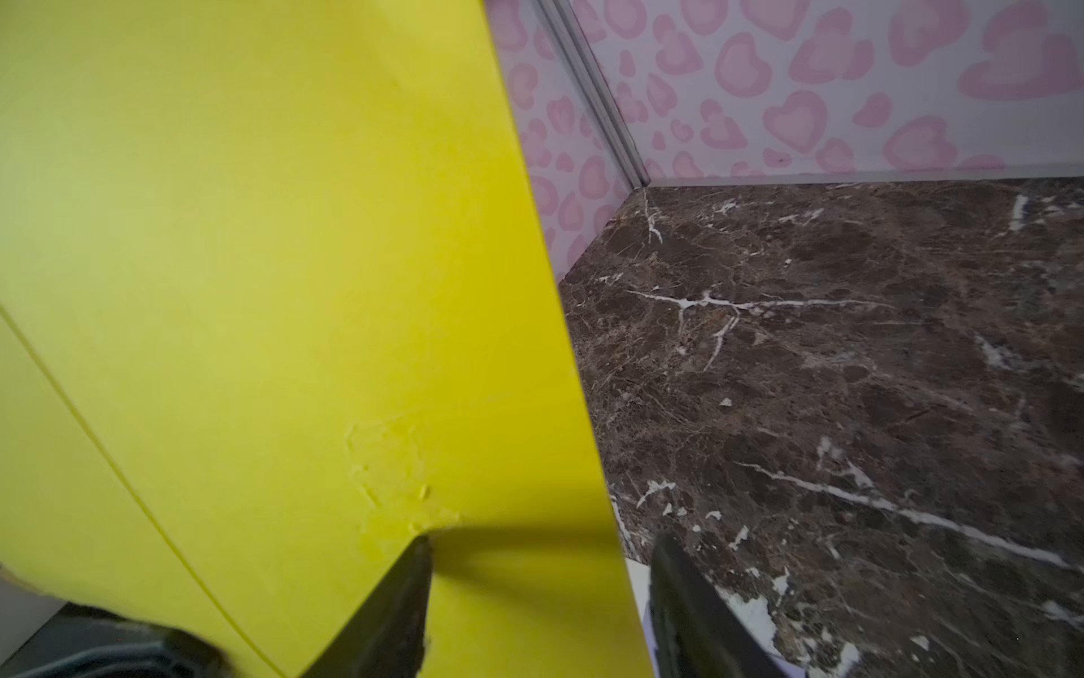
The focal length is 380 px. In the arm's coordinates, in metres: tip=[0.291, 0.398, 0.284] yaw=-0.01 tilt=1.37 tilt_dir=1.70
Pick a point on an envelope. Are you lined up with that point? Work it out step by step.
Envelope: at (264, 264)
Where the gripper would land if lowered straight down: (540, 556)
Offset right in the image: about -0.001 m
Offset up in the image: about 0.018 m
Image right, in the arm's axes = (cos(yaw), sin(yaw)) = (cos(-0.01), sin(-0.01)) = (1.000, -0.010)
Image up, in the arm's axes = (-sin(yaw), cos(yaw)) = (0.010, 1.000)
Move = offset right * image right + offset up * image up = -0.001 * (1.000, -0.010) + 0.018 * (0.010, 1.000) = (-0.001, 0.018) m
Goal = tip + move = (0.291, 0.398) + (-0.001, 0.018) = (0.290, 0.416) m
Length of the move = sqrt((-0.001)^2 + 0.018^2) = 0.018 m
Lined up (within 0.02 m)? 0.018 < 0.02, so yes
